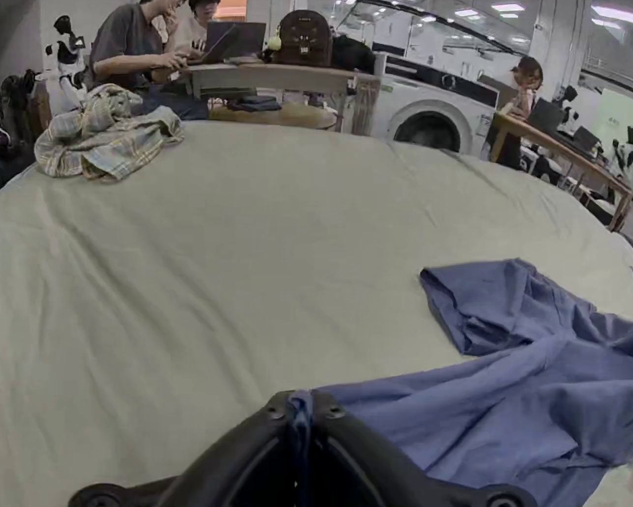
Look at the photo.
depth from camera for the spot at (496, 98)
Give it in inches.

Somewhere near 39.7 in.

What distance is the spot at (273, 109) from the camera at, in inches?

60.5 in.

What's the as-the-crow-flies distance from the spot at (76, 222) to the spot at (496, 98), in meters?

It's about 1.538 m.

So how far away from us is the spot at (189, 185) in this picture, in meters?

Roughly 0.406 m.

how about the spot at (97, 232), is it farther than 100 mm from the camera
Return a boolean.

true

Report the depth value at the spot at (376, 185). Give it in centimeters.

Its depth is about 49.2 cm.

